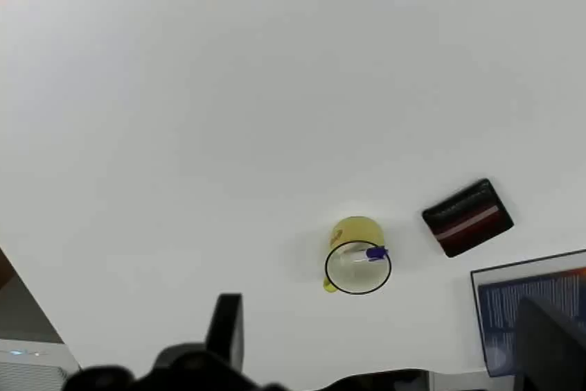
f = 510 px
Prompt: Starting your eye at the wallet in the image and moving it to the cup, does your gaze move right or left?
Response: Left.

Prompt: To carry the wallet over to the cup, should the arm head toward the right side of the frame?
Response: No.

